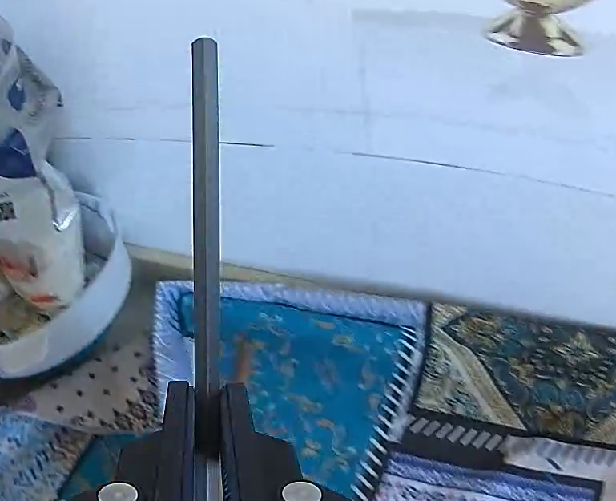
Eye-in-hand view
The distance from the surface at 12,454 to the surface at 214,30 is 15 inches.
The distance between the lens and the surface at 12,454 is 14 inches.
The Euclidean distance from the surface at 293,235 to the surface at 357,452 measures 7 inches.
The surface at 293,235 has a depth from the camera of 15 inches.
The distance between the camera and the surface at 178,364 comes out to 15 inches.
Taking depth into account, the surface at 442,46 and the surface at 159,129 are 9 inches apart.
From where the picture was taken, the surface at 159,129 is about 14 inches away.
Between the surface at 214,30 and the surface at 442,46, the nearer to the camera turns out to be the surface at 442,46.
